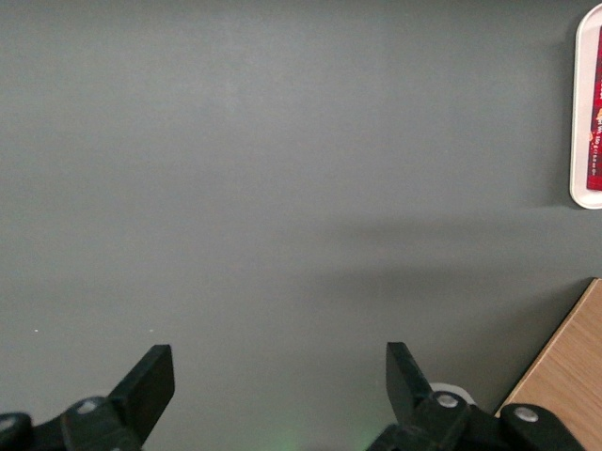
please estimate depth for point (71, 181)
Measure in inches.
roughly 22.1 inches
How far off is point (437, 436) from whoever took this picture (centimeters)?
roughly 8.5 centimeters
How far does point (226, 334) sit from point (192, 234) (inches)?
roughly 7.0 inches
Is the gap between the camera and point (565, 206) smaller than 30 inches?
yep
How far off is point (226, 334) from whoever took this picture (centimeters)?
roughly 61.1 centimeters
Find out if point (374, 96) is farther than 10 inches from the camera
yep
